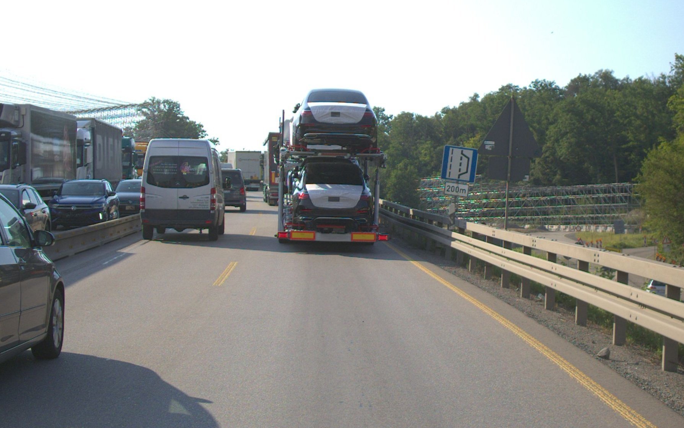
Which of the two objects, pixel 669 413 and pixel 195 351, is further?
pixel 195 351

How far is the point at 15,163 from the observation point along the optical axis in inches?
1530

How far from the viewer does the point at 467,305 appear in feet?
57.5

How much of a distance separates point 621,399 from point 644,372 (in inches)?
71.5

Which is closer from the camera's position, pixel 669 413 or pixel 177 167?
pixel 669 413

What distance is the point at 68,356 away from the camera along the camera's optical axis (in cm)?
1167

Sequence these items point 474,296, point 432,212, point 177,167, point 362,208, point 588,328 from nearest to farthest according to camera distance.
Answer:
point 588,328 → point 474,296 → point 362,208 → point 177,167 → point 432,212

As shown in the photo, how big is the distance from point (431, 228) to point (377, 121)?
4.66m

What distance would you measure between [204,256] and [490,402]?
18280 mm

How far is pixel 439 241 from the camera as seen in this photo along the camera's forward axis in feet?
110

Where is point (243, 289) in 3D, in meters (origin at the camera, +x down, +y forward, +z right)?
(1.10, 19.40, -1.45)

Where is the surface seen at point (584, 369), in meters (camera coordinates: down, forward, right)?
(1.34, 11.46, 2.11)

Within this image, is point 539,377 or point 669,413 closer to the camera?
point 669,413

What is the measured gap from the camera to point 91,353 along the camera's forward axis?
1204cm

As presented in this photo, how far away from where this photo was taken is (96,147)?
53691mm

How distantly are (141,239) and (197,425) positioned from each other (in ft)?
82.0

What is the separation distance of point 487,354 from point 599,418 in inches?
136

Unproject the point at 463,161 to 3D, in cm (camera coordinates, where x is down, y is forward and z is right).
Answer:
(-125, 3150, 291)

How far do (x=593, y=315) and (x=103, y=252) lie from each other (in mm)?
14481

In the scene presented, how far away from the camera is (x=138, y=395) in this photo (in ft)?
31.8

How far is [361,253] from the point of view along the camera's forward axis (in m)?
29.5

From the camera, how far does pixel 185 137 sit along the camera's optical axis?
108 ft

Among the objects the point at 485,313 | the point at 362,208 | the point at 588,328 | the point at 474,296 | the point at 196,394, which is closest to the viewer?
the point at 196,394
